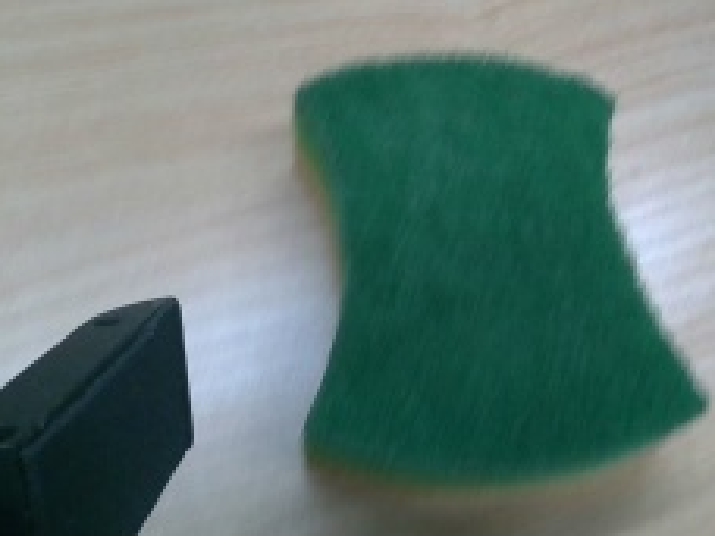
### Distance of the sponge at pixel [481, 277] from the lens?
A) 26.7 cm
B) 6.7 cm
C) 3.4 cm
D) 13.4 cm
D)

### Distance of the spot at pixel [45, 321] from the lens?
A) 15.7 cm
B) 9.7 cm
A)

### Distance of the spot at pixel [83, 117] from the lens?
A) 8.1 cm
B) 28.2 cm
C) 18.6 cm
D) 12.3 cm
C)

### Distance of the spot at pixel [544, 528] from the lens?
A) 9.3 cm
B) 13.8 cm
B)

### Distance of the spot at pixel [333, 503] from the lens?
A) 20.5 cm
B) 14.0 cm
B)

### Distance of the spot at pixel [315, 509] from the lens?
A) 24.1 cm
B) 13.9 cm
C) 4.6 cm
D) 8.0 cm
B)

